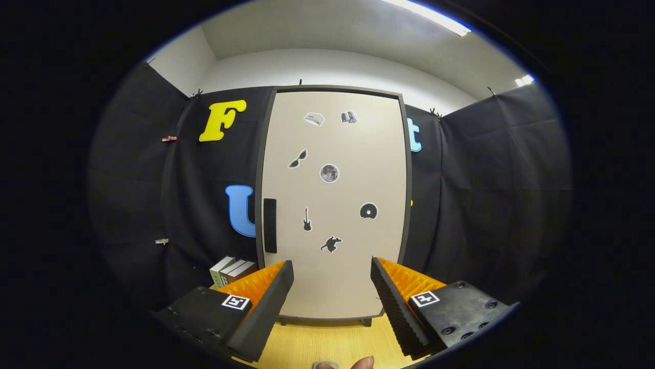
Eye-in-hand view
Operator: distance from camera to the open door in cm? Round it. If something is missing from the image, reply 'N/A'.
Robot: N/A
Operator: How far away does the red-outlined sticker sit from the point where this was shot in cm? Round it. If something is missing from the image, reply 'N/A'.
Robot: N/A
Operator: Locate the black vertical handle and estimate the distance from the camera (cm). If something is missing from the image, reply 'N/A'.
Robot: (269, 225), 35 cm
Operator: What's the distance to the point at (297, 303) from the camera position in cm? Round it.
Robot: 36
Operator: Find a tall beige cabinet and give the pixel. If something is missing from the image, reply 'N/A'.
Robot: (332, 205)
